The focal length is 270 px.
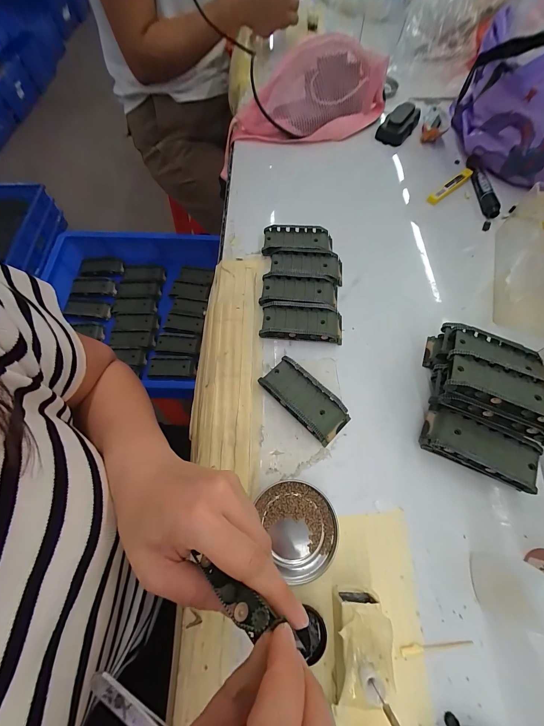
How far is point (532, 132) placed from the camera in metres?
0.401

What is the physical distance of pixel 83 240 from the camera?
646 mm

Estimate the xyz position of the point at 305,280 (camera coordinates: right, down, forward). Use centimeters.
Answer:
(4.4, -10.4, 35.2)

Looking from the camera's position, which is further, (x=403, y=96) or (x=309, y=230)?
(x=403, y=96)

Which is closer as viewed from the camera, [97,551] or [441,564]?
[97,551]

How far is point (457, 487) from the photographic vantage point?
0.258 metres

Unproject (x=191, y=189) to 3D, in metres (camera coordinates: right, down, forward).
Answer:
(-0.241, -0.519, 0.837)

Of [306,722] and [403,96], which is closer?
[306,722]

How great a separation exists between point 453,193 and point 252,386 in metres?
0.459

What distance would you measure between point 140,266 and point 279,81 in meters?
0.457

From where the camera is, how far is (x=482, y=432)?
0.250m

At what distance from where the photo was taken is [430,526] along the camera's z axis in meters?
0.243

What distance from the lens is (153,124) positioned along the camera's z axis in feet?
2.442

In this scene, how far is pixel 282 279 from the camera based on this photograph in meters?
0.356

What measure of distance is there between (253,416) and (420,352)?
0.212m

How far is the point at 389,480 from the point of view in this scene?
0.259m

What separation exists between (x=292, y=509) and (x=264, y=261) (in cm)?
30.9

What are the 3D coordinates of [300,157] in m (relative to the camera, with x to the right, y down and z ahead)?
(0.057, -0.395, 0.539)

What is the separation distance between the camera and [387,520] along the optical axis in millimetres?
244

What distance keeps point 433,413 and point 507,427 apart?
5.9cm

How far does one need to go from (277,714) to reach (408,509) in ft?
0.671

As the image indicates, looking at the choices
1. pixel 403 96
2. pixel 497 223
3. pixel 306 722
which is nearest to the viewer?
pixel 306 722

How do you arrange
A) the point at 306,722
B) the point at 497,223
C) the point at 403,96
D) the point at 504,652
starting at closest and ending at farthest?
1. the point at 306,722
2. the point at 504,652
3. the point at 497,223
4. the point at 403,96
